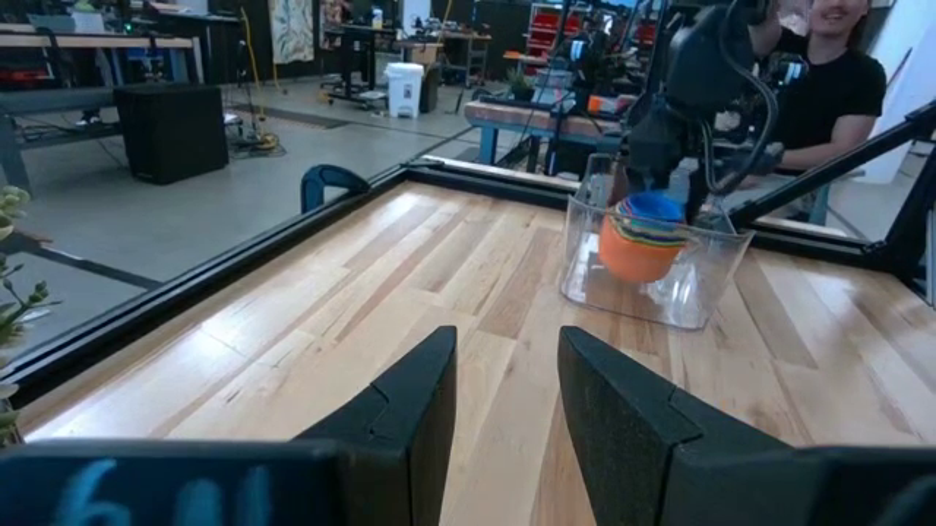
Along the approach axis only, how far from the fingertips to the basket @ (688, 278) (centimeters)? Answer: 31.4 centimeters
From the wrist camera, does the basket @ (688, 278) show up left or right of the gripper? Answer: right
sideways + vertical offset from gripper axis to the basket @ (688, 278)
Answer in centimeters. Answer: right: 19.1 centimeters, down: 10.4 centimeters
